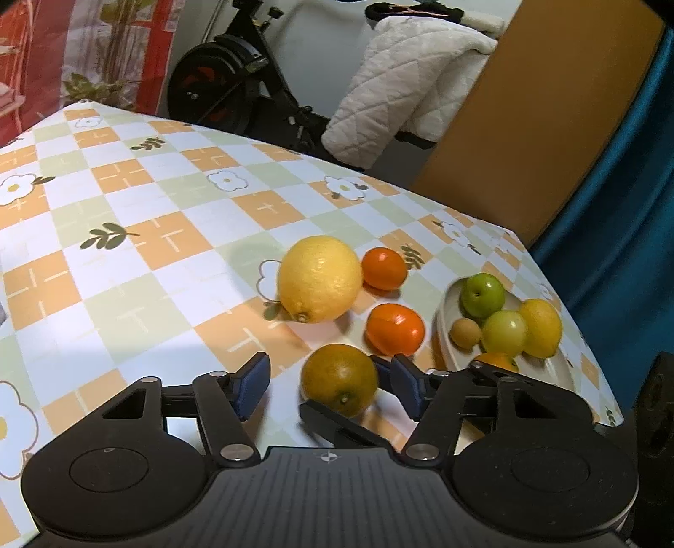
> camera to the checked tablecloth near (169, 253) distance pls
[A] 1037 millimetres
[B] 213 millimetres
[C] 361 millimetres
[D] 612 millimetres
B
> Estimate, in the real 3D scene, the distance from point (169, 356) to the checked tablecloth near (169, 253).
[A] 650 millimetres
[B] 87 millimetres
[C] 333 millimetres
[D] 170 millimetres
B
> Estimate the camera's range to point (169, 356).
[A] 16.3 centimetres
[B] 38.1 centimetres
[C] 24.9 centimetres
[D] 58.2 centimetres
A
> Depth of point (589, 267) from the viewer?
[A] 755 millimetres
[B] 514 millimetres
B
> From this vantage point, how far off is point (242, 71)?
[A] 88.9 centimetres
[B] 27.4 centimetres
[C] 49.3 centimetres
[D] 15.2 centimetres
A
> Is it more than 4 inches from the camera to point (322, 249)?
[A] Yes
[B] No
A
